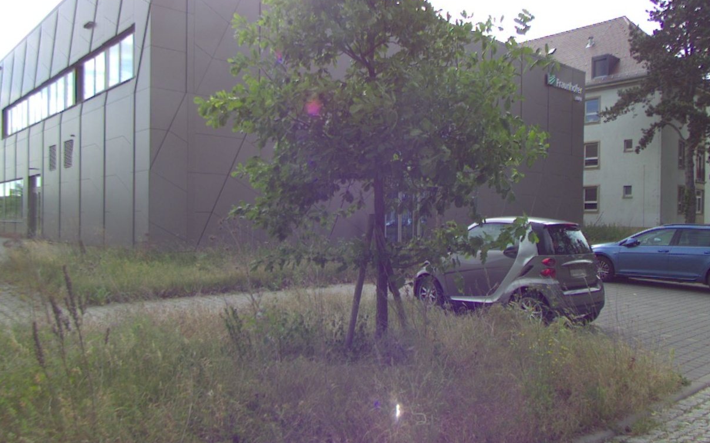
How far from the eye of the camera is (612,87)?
4673 cm

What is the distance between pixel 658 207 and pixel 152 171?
39.2m

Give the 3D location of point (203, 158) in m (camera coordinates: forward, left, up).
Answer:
(18.53, 4.89, 1.96)

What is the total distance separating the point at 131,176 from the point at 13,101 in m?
17.6

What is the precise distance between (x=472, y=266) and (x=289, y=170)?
144 inches

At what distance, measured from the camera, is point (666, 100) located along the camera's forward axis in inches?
1440

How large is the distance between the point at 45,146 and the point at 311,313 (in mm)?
23089

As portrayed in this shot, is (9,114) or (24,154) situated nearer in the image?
(24,154)

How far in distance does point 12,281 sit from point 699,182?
51411mm

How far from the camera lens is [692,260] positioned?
13377 mm

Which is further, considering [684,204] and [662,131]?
[684,204]

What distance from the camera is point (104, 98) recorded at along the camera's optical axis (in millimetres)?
20085

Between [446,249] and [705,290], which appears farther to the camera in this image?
[705,290]

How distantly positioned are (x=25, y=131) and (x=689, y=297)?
93.4ft

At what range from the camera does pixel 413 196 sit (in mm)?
6894

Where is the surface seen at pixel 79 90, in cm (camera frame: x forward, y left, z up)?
(2337, 1133, 517)

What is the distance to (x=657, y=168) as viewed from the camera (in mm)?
44307

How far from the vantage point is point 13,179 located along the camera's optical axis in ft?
102

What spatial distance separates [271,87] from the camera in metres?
5.90

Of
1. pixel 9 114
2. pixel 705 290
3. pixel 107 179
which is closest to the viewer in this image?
pixel 705 290

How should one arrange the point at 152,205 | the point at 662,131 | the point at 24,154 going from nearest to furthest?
the point at 152,205 → the point at 24,154 → the point at 662,131

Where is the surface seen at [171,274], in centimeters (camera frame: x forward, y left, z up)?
(1071, 343, -96)

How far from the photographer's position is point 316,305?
8.23 m
